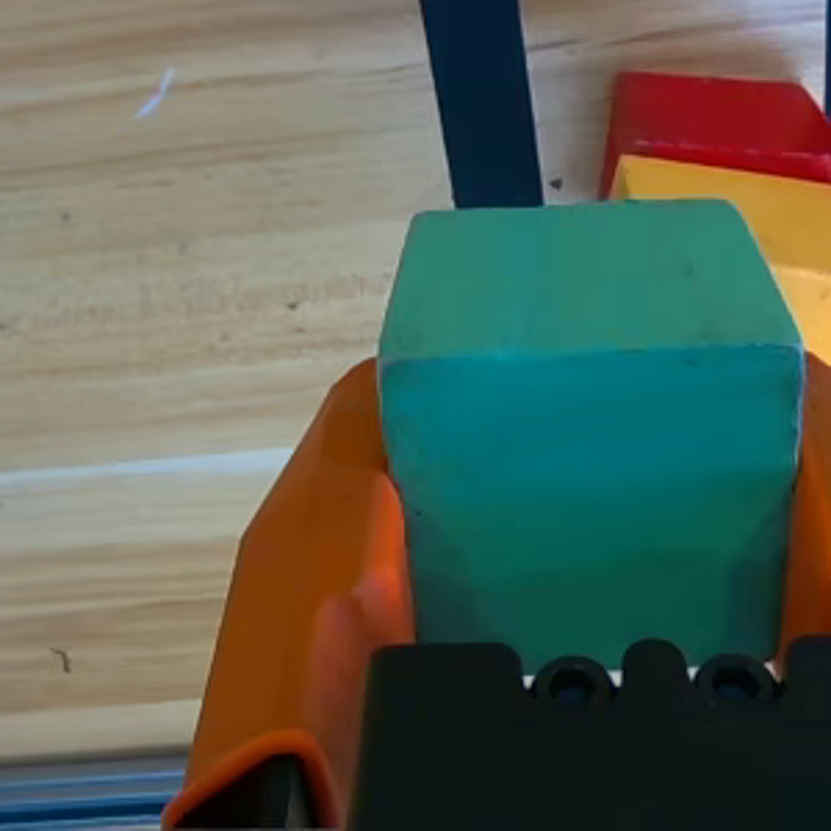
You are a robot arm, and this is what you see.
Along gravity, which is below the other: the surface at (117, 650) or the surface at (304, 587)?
The surface at (117, 650).
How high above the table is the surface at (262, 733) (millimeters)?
168 millimetres.
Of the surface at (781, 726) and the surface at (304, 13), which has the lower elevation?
The surface at (304, 13).
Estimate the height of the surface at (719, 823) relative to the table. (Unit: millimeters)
183 millimetres.
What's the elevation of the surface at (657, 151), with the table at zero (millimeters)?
40 millimetres.
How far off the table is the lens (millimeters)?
223 millimetres.
